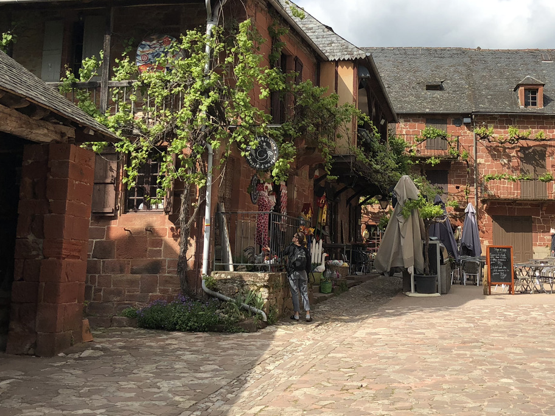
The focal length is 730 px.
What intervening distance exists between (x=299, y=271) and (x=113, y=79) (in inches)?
176

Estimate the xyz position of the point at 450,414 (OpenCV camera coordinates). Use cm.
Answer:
(131, 156, 562)

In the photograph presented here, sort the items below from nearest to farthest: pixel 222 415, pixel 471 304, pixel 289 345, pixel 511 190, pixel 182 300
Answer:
pixel 222 415 → pixel 289 345 → pixel 182 300 → pixel 471 304 → pixel 511 190

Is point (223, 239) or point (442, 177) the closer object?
point (223, 239)

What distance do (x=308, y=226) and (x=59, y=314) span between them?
794 cm

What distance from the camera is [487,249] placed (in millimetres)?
16990

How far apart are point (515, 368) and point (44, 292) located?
541cm

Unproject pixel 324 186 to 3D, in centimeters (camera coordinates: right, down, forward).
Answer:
(123, -58, 1916)

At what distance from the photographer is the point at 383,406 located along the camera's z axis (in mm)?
5936

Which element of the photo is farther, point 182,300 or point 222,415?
point 182,300

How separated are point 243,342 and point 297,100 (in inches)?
222

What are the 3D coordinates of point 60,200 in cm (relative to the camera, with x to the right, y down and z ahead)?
(-263, -10, 897)

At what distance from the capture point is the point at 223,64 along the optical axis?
40.7ft

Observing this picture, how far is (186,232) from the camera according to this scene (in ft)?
38.3

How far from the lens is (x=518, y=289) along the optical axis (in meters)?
18.1

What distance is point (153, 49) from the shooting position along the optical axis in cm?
1232

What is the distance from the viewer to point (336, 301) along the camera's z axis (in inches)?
601

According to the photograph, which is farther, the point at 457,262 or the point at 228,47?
the point at 457,262

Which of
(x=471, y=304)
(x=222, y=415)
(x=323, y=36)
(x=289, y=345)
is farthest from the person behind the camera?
(x=323, y=36)

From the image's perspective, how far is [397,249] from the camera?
52.9ft

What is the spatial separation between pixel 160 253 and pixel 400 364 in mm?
5308

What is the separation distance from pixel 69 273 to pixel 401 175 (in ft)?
43.0

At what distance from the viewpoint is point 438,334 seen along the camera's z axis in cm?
1008
